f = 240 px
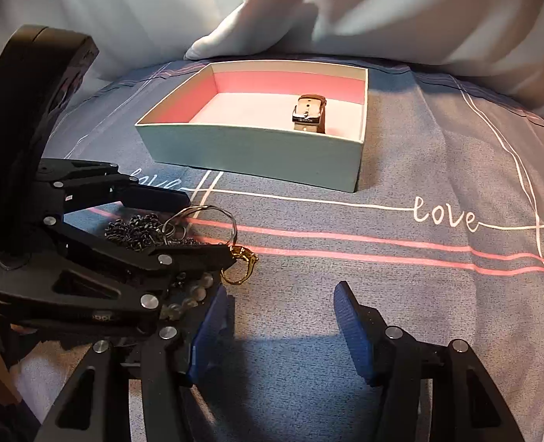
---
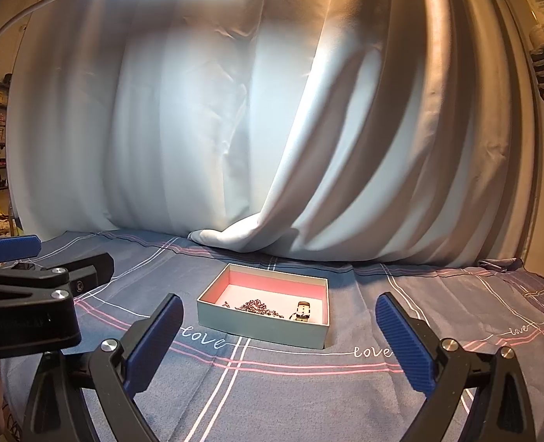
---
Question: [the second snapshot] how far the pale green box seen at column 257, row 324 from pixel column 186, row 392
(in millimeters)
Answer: 148 mm

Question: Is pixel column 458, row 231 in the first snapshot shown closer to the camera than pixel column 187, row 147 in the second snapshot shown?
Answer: yes

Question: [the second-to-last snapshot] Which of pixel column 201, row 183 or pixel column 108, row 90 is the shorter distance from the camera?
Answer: pixel column 201, row 183

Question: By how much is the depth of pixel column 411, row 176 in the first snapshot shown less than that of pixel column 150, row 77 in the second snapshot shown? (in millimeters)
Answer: 291 mm

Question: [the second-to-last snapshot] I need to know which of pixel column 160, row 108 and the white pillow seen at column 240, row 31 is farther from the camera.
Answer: the white pillow seen at column 240, row 31

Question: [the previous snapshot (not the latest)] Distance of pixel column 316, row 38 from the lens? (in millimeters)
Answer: 294 mm

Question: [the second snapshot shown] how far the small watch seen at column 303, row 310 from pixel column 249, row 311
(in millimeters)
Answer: 115 mm

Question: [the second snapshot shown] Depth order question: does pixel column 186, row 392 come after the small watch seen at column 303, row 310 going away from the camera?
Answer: no

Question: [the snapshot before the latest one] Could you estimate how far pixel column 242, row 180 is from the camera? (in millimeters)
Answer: 195 mm

